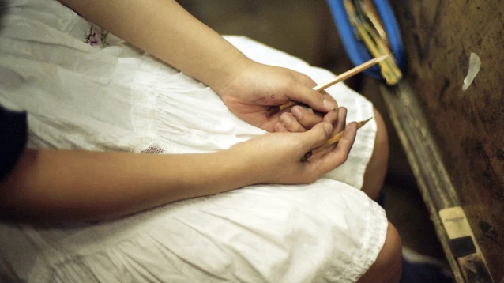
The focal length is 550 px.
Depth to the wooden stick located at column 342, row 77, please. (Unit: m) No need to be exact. 0.68 meters
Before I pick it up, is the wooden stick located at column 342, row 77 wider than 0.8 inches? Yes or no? no
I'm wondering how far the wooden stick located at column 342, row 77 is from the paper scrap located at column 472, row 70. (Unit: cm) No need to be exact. 16 centimeters
